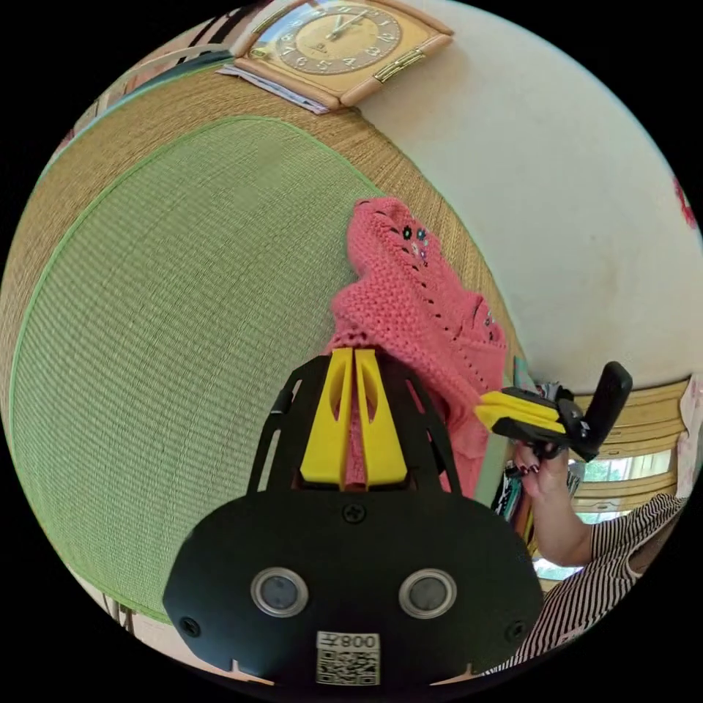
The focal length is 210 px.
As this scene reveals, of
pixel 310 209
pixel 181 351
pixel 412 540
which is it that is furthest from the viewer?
pixel 310 209

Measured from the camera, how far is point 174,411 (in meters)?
0.123

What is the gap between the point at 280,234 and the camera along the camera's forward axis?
0.600 ft

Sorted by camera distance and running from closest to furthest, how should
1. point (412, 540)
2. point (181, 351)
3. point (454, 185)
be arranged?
point (412, 540) → point (181, 351) → point (454, 185)

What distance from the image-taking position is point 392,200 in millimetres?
233

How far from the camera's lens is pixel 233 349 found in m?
0.156

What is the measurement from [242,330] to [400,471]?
162 mm

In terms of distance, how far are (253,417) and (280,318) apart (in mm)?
92

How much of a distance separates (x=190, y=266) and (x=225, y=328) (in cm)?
6.6

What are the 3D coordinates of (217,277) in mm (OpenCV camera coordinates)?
(-119, -71, 148)

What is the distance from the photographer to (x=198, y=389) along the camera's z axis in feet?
0.448

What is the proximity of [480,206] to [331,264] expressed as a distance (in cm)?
51.1

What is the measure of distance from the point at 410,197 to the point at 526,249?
420 mm

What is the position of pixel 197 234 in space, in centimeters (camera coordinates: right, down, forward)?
(-14.4, -11.4, 13.3)

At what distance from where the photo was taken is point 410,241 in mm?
279

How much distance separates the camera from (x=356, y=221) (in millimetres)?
200

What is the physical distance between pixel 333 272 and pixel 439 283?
0.211 metres

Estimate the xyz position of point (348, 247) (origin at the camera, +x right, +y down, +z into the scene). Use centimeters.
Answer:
(-0.7, -11.8, 19.8)

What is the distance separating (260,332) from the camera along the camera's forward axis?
0.559ft

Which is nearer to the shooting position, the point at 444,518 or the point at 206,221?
the point at 444,518

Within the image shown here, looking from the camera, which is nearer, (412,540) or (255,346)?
(412,540)

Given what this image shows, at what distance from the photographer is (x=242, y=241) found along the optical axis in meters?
0.160
